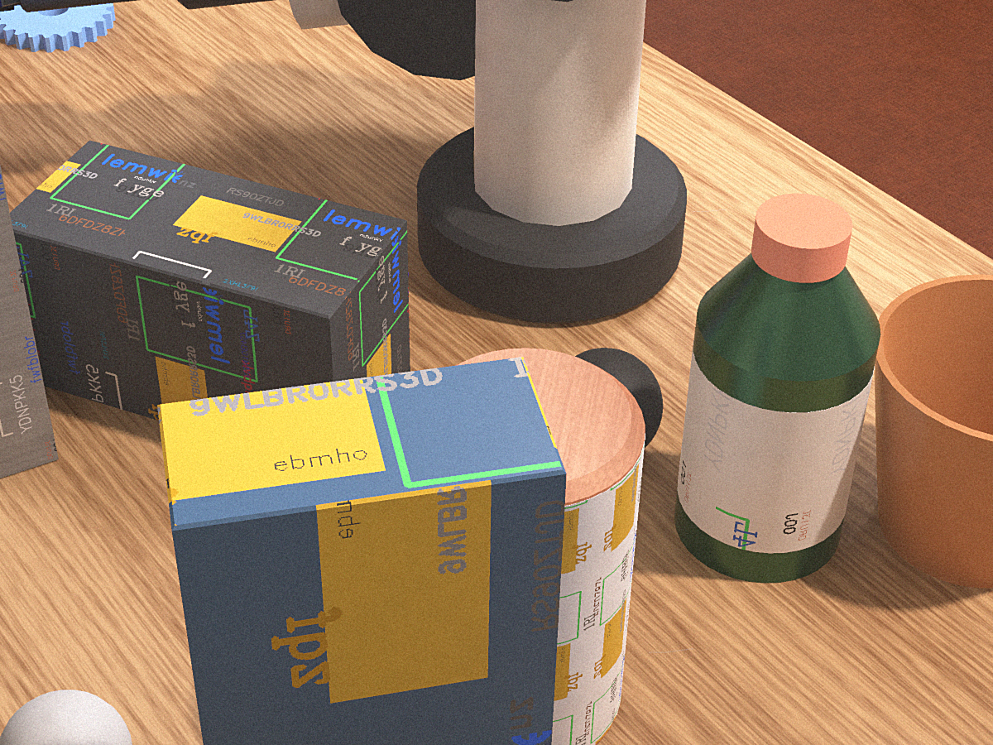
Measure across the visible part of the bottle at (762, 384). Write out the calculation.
True size ≈ 5.8 cm
Edges: (690, 371), (867, 404)
Apparent size = sqrt((867 - 690)^2 + (404 - 371)^2) = 180 px
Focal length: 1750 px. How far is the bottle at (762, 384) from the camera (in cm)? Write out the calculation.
Depth = focal length * true size / apparent size = 1750 * 5.8 / 180 = 56.4 cm
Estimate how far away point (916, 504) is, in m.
0.591
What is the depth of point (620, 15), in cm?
65.8
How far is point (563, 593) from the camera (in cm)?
49.0
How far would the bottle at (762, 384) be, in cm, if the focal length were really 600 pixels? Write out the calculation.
Depth = focal length * true size / apparent size = 600 * 5.8 / 180 = 19.3 cm
